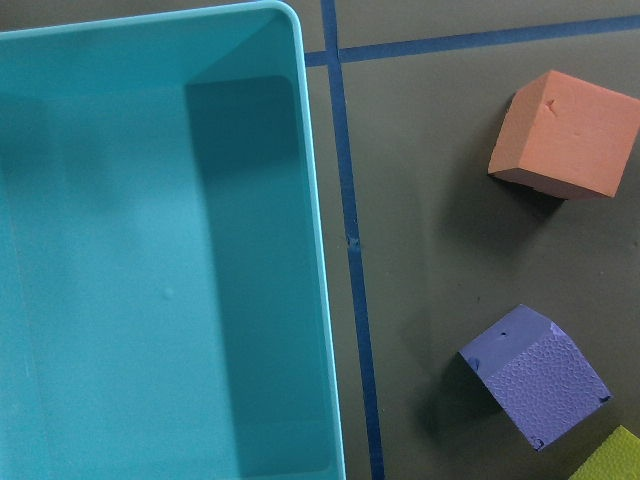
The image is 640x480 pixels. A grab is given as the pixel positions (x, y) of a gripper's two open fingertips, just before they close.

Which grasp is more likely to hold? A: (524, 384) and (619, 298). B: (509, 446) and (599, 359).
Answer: B

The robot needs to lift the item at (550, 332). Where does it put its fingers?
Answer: [[480, 407], [576, 335]]

